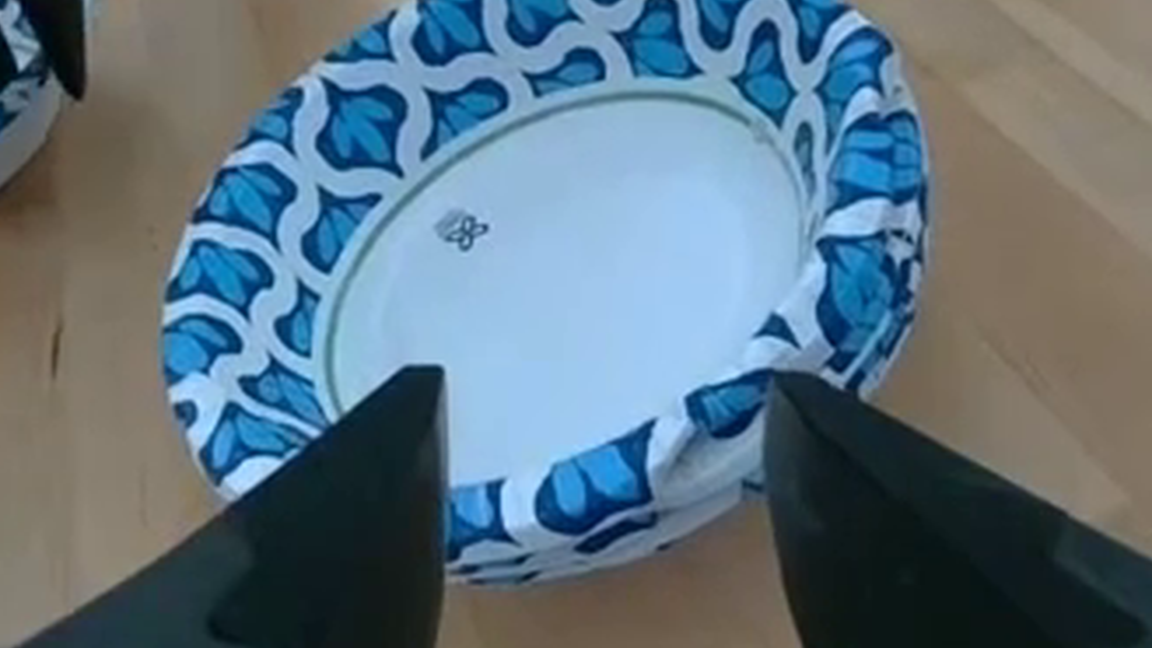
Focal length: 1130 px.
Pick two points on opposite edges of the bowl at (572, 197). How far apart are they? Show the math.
Physical span ≈ 17.5 cm
Edge pixels: (191, 447), (905, 90)
Apparent span = sqrt((905 - 191)^2 + (447 - 90)^2) = 798 px
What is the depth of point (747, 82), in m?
0.295
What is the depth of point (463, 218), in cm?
33.2
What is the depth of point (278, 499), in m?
0.074
